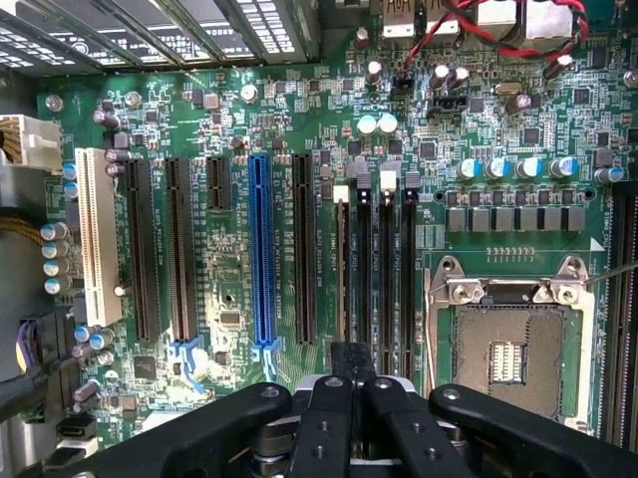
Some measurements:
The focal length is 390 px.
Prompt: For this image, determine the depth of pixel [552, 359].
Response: ~18.2 cm

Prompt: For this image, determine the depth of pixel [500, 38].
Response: ~15.8 cm

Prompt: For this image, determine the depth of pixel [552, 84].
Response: ~17.0 cm

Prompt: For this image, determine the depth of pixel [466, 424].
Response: ~9.5 cm

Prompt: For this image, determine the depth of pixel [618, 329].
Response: ~17.6 cm

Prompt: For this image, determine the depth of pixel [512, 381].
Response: ~18.4 cm

